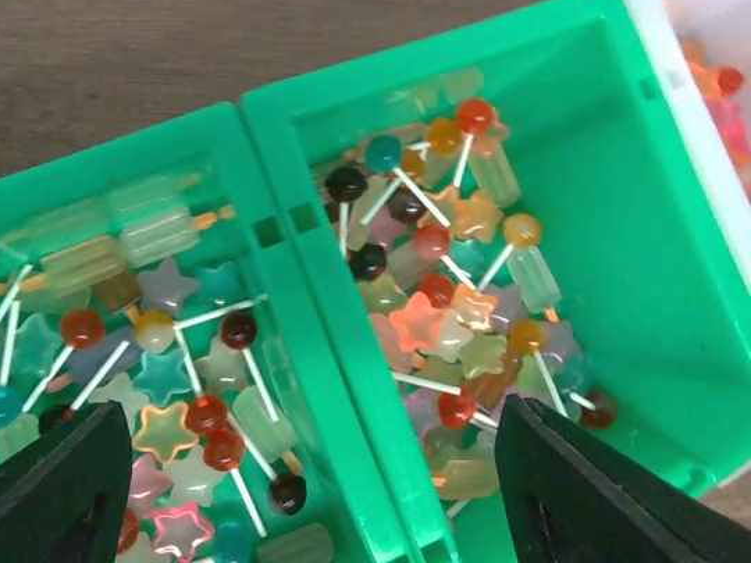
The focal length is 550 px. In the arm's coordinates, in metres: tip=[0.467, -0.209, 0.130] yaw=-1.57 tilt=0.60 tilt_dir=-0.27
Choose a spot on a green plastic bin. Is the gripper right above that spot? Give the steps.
Green plastic bin: pixel (634, 250)
Spot straight below the gripper: (264, 373)
Gap right in the picture ≈ 0.119 m
Gap up in the picture ≈ 0.041 m
Picture right, in the arm's axes = (cos(yaw), sin(yaw)) = (cos(-1.57), sin(-1.57)) = (0.001, -1.000)
Picture up, in the arm's axes = (-sin(yaw), cos(yaw)) = (1.000, 0.001)
Move = gap right × picture right + gap up × picture up = 0.119 × (0.001, -1.000) + 0.041 × (1.000, 0.001) = (0.041, -0.119) m
Target = tip + move = (0.467, -0.209) + (0.041, -0.119) = (0.508, -0.328) m
Distance to move = √(0.041² + (-0.119)²) = 0.126 m
Lined up (within 0.02 m)? 0.126 ≥ 0.02, so no
